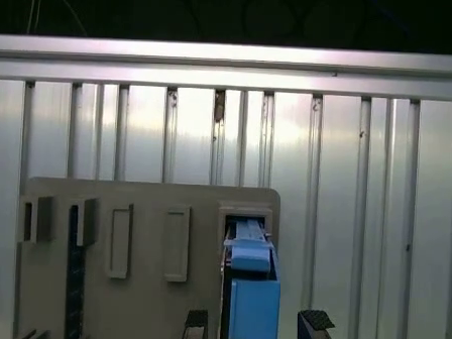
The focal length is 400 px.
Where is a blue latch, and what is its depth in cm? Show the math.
Position in the image: (255, 292)
Edges: (231, 282), (280, 281)
Span in the image = sqrt((280 - 231)**2 + (282 - 281)**2) = 49 px
True span ~ 2.0 cm
Distance from the camera = focal length * true span / span in the image = 400 * 2.0 / 49 = 16.3 cm
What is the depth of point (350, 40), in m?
1.162
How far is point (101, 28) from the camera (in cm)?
118.6
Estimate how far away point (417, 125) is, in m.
0.328
